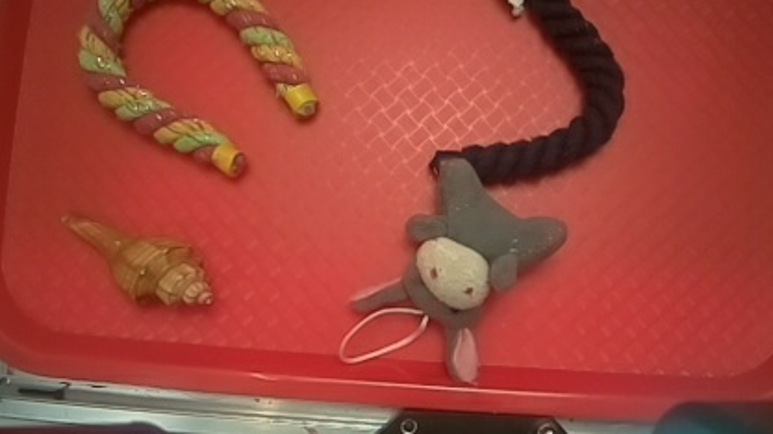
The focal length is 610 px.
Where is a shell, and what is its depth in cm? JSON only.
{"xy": [145, 266], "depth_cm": 25.0}
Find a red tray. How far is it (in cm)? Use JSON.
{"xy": [725, 153], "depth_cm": 27.8}
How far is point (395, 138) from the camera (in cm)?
28.0
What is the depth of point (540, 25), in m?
0.282
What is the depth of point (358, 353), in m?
0.273
